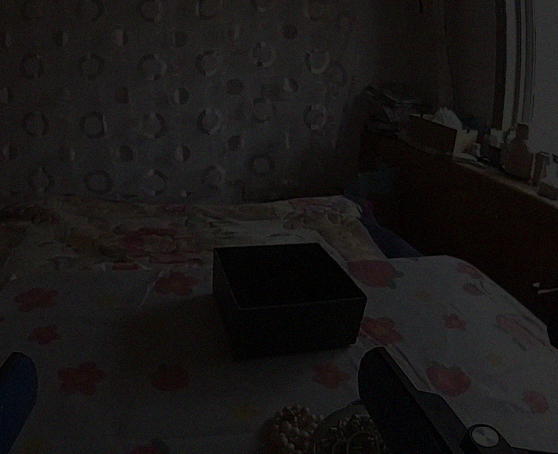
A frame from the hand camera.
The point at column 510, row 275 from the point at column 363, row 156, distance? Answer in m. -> approx. 1.3 m
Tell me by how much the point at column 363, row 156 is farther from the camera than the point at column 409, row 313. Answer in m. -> approx. 2.0 m
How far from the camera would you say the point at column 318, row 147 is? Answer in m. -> approx. 2.4 m
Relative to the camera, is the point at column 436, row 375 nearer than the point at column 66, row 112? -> yes
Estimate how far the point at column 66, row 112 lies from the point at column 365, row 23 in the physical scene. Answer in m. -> approx. 1.8 m
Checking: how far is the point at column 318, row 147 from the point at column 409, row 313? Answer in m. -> approx. 2.0 m
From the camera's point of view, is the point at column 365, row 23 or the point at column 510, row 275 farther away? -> the point at column 365, row 23
